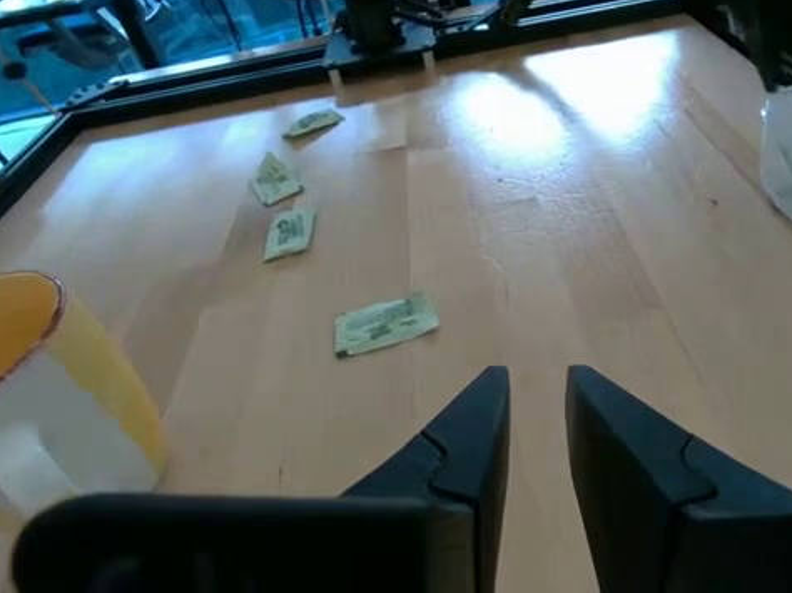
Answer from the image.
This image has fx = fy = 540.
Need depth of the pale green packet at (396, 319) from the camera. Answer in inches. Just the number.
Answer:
12.7
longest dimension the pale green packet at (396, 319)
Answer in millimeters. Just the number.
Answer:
59
